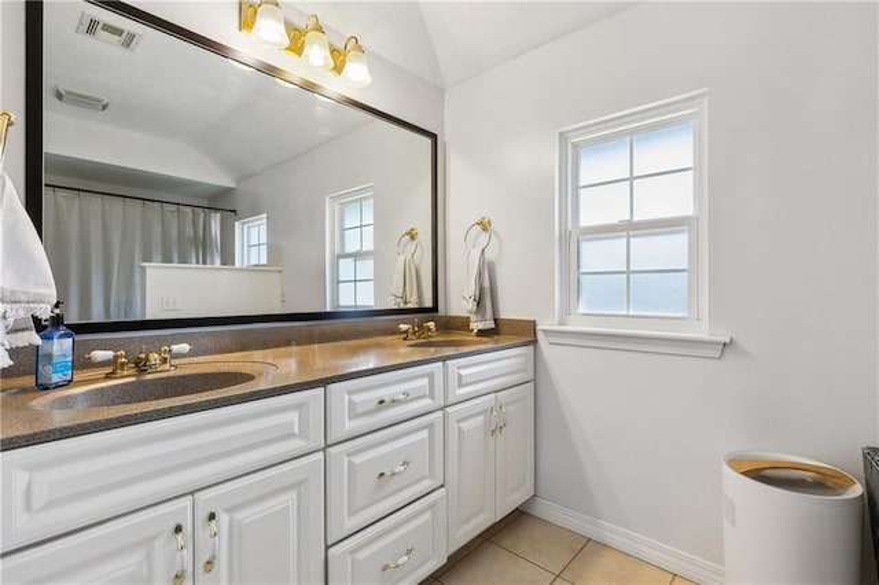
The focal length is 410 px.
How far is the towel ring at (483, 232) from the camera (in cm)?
222.7
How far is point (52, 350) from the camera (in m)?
1.053
